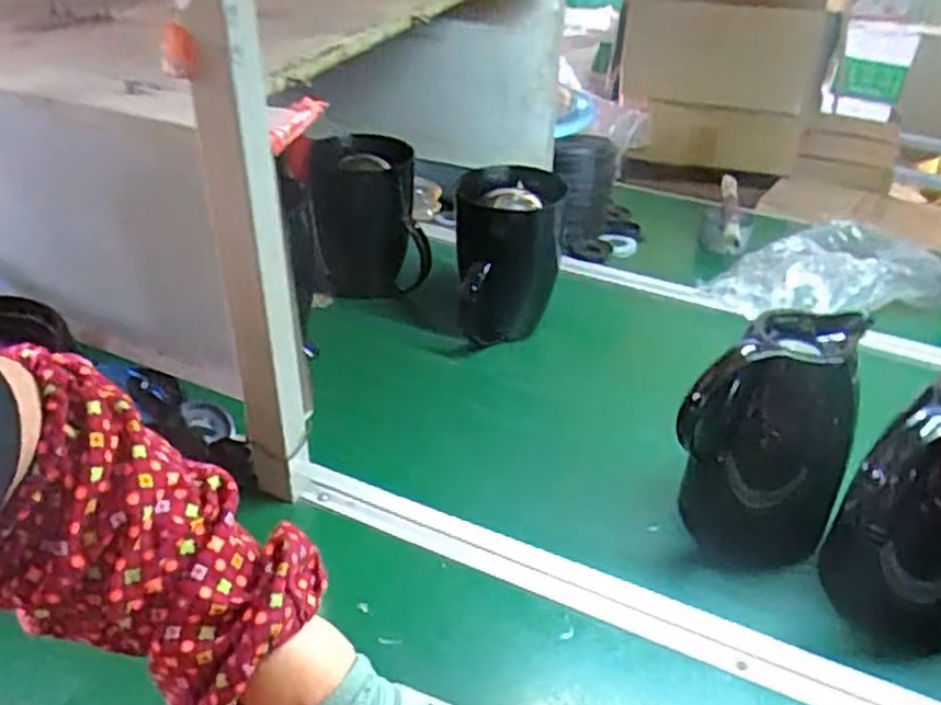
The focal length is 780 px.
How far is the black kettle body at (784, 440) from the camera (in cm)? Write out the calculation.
Edge pixels: (781, 310), (746, 568)
True span ~ 21.9 cm
Apparent span = sqrt((781 - 746)**2 + (568 - 310)**2) = 260 px
Depth = focal length * true span / apparent span = 780 * 21.9 / 260 = 65.7 cm
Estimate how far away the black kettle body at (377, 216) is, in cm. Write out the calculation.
Edge pixels: (356, 133), (382, 298)
True span ~ 21.0 cm
Apparent span = sqrt((382 - 356)**2 + (298 - 133)**2) = 167 px
Depth = focal length * true span / apparent span = 780 * 21.0 / 167 = 98.1 cm
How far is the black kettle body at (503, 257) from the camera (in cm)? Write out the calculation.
Edge pixels: (510, 165), (510, 342)
True span ~ 21.0 cm
Apparent span = 342 - 165 = 177 px
Depth = focal length * true span / apparent span = 780 * 21.0 / 177 = 92.5 cm
